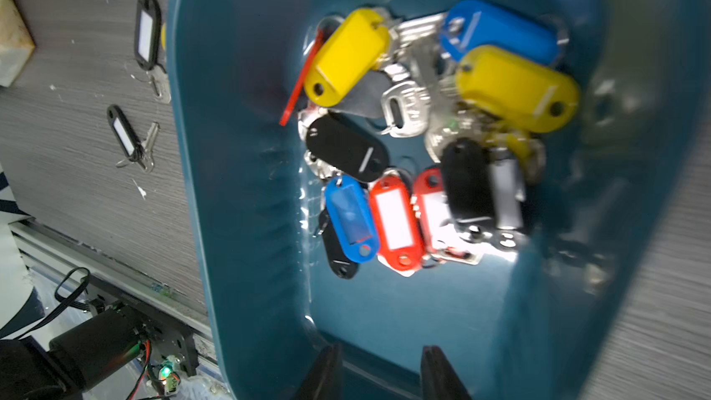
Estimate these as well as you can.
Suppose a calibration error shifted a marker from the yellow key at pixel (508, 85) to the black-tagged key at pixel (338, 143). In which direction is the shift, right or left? left
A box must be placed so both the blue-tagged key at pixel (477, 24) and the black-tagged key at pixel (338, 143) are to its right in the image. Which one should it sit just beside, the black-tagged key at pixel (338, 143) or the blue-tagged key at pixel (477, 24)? the black-tagged key
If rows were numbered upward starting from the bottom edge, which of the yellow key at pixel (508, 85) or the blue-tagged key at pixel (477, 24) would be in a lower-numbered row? the yellow key
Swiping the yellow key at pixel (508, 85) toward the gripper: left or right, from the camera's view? left
